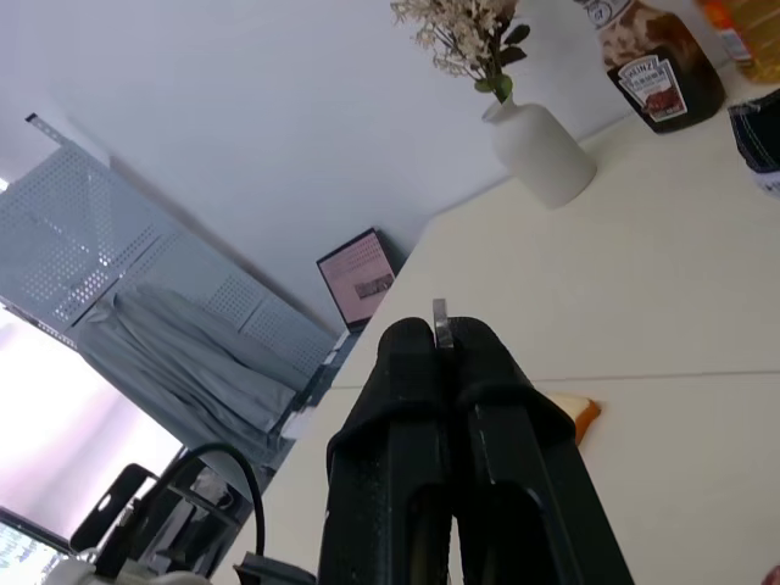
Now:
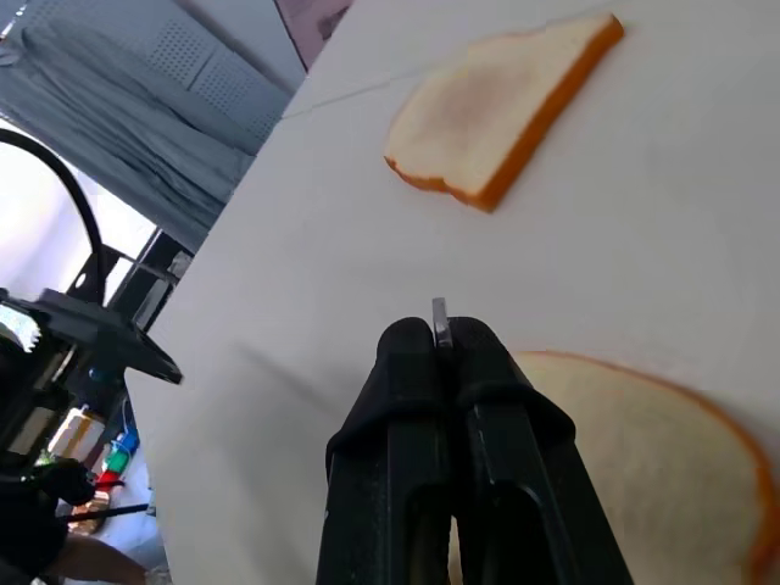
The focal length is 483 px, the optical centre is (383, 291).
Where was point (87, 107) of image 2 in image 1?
[153, 351]
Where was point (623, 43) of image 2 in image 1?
[600, 408]
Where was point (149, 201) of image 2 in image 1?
[194, 432]
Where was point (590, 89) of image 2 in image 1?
[583, 441]
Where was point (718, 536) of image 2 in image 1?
out of view
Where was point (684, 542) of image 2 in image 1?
out of view
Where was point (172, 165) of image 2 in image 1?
[219, 398]
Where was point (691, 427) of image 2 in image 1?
out of view
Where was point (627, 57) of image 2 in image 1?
[604, 421]
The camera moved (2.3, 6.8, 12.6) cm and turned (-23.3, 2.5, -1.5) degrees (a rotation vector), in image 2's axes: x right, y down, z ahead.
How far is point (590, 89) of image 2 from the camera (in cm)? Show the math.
In image 1: (583, 441)
Lens distortion: small
With the camera's turn undone = (583, 441) rotated by (23.3, -2.5, 1.5) degrees = (550, 244)
Shift in y = 244 - 89 = 155 px
Pixels from centre = 244 - 291 = -47 px
Depth = (focal length * move down - pixels from centre * move ahead) / shift = (483 * 6.8 - (-47) * 12.6) / 155 = (3284.4 - (-592.2)) / 155 = 3876.6 / 155 = 25.0 cm
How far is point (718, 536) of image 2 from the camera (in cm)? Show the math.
In image 1: out of view, so can't triangulate
Depth by eye: about 10.8 cm
